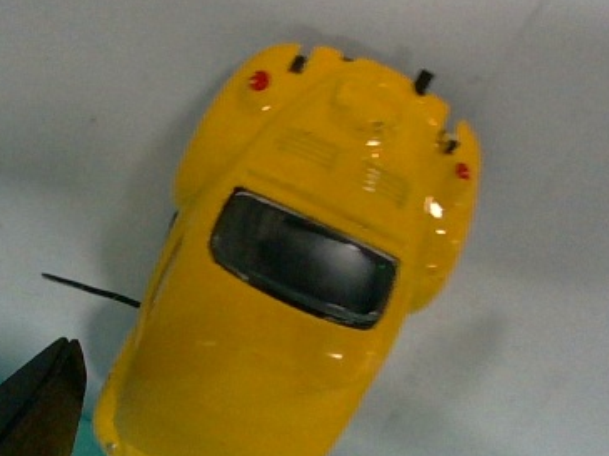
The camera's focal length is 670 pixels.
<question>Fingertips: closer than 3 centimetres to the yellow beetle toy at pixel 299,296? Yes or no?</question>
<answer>Yes</answer>
